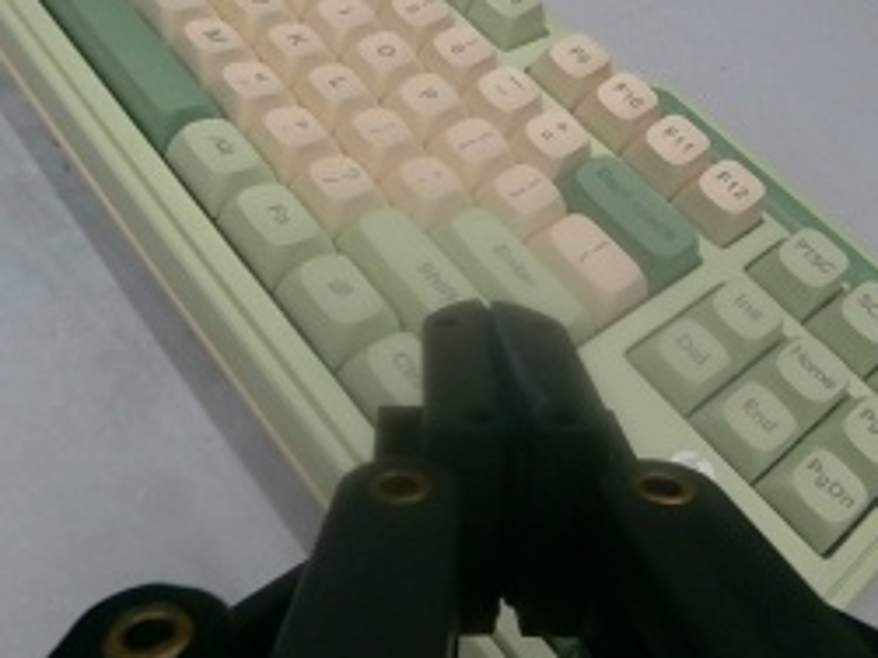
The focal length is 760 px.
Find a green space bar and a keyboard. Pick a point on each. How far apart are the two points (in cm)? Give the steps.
Green space bar: at (152, 82), depth ≈ 18.1 cm
Keyboard: at (372, 148), depth ≈ 18.2 cm
Gap in the image plane ≈ 5.5 cm
Depth gap = 18.2 - 18.1 = 0.1 cm
Straight-line distance = √(gap in the image plane² + depth gap²) = √(5.5² + 0.1²) = 5.5 cm
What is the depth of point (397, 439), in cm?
8.9
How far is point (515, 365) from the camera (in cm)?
9.4
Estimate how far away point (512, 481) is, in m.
0.08
